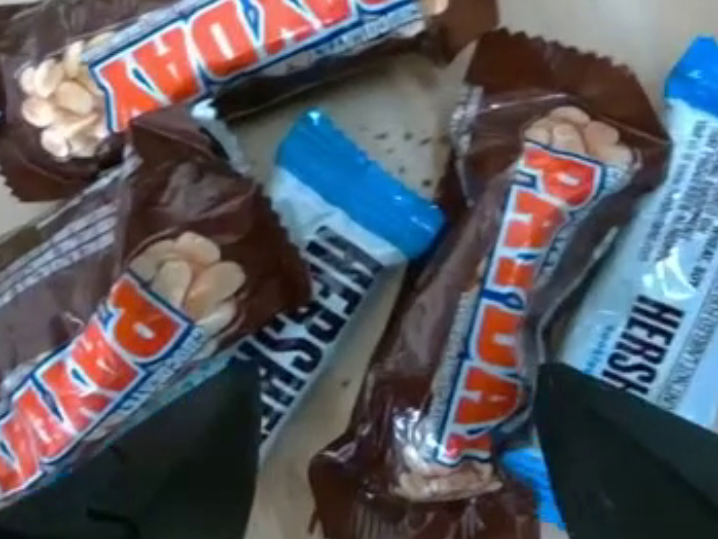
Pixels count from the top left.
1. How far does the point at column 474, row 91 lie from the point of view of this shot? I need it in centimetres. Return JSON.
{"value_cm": 11.6}
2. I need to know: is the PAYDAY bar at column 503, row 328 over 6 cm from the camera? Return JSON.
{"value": true}
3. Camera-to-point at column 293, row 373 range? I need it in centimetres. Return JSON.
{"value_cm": 12.2}
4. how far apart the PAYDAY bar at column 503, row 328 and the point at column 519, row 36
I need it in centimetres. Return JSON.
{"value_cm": 5.2}
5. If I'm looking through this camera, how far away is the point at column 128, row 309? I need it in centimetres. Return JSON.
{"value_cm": 10.4}
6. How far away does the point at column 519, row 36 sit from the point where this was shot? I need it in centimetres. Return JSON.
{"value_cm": 11.7}
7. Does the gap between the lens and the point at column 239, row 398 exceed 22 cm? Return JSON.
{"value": false}
